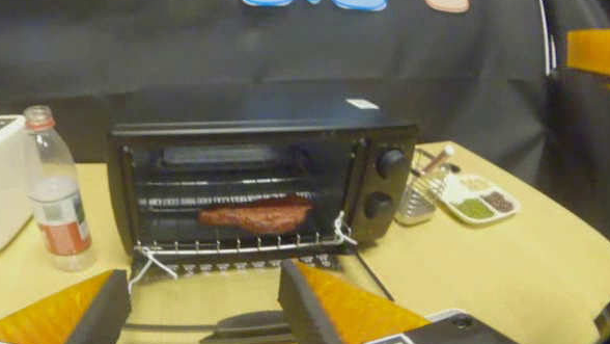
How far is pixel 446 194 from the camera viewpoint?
609 millimetres

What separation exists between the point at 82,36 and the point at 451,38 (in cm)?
93.6

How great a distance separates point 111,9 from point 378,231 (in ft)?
2.136

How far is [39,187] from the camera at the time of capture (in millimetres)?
277

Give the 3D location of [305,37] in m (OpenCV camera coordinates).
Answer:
(0.016, -0.321, 0.666)

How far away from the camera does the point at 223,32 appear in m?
0.599

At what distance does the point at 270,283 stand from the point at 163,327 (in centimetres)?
14.7

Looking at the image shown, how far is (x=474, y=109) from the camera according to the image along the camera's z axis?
0.956 m

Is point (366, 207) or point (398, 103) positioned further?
point (398, 103)

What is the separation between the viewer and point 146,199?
15.49 inches

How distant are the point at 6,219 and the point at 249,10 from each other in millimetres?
633

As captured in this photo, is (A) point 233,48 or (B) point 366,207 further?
(A) point 233,48

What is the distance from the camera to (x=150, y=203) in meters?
0.396

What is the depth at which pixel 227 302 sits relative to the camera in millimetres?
363

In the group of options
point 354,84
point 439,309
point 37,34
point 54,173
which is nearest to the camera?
point 54,173

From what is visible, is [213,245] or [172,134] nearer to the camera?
[172,134]

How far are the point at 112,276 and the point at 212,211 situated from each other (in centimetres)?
27.0

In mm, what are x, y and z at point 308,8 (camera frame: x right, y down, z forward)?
(30, -389, 640)

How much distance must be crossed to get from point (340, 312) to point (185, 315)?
29.0cm

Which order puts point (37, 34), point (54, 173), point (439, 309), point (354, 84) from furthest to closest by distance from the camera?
point (354, 84) > point (37, 34) > point (439, 309) > point (54, 173)

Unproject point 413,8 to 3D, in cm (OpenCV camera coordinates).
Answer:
(31.5, -44.0, 73.3)

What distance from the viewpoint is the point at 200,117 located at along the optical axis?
0.360 meters

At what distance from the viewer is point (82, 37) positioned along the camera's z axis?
49.0cm
